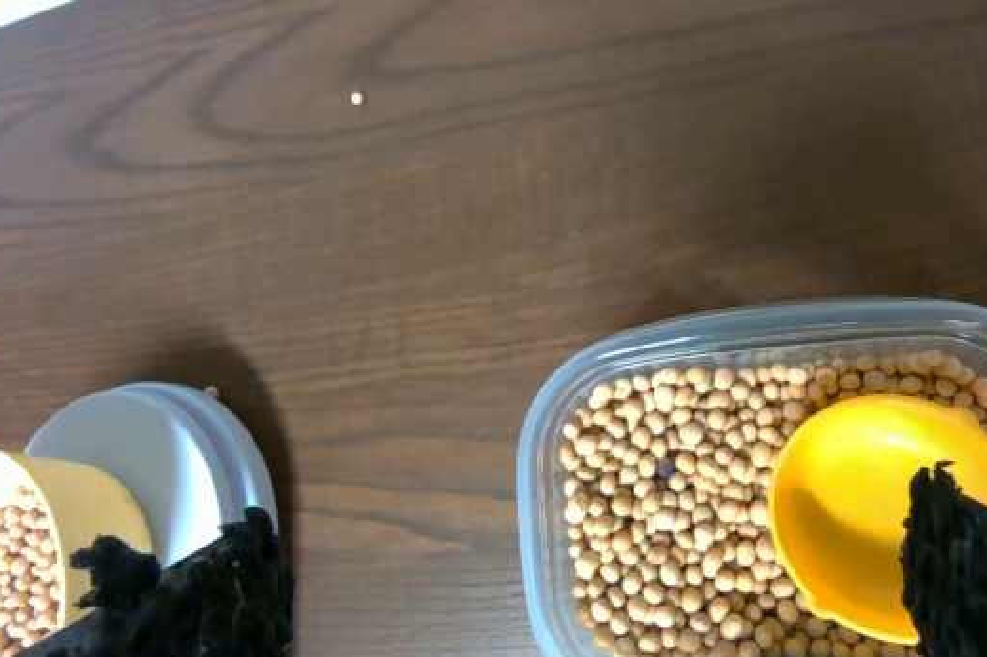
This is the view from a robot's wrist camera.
How far is it from the fingertips to the pale yellow bowl @ (90, 501)? Tell me briefly.
Answer:
The fingertips are 24.9 centimeters from the pale yellow bowl @ (90, 501).
